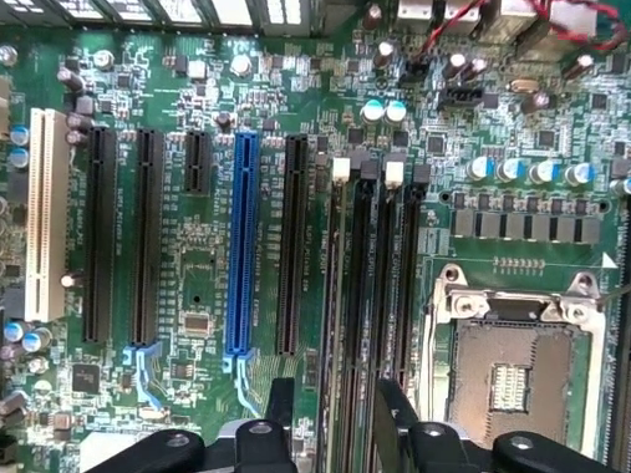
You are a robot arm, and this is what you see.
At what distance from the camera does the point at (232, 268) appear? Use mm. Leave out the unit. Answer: 201
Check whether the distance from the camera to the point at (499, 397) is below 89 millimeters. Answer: no
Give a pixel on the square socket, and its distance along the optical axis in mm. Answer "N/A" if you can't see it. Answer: (512, 374), 208 millimeters
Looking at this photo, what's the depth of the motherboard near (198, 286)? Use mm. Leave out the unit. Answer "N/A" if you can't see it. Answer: 208
